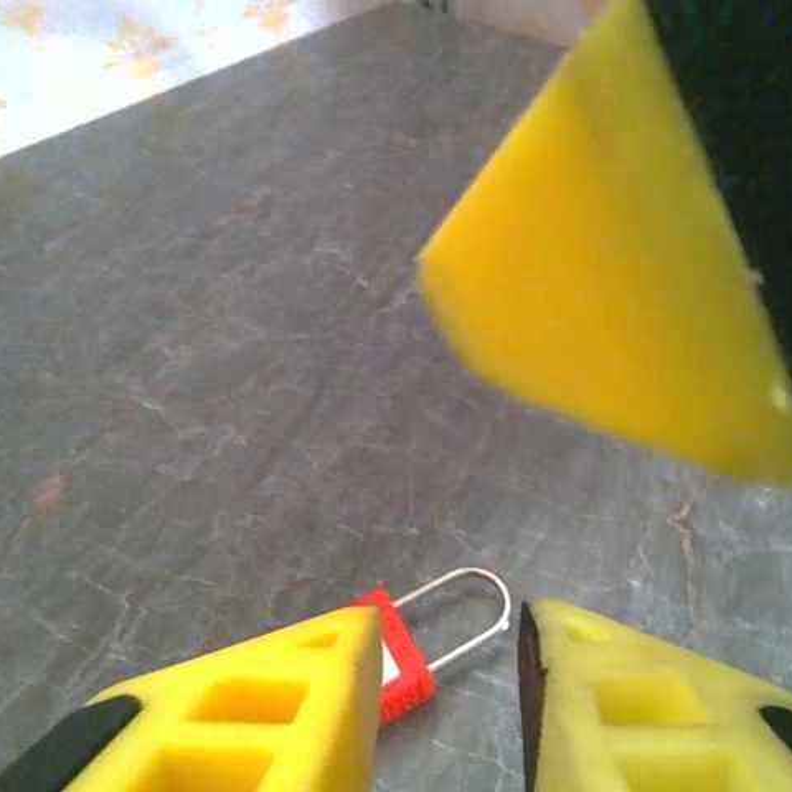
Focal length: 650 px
how far is the red padlock off the gripper centerline, left or right? (in meters) -> 0.012 m to the left, approximately.
From the tips of the fingers, how far forward along the approach axis is the red padlock? (in meters) -> About 0.086 m, forward only.
